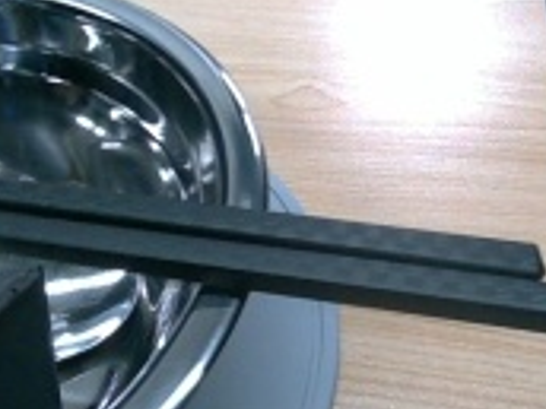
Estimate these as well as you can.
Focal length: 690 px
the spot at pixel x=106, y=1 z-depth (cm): 15
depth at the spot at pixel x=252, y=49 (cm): 23
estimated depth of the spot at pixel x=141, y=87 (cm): 15
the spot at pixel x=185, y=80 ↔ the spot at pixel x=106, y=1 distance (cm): 3
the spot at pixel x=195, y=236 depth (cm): 9
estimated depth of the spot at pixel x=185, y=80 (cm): 14
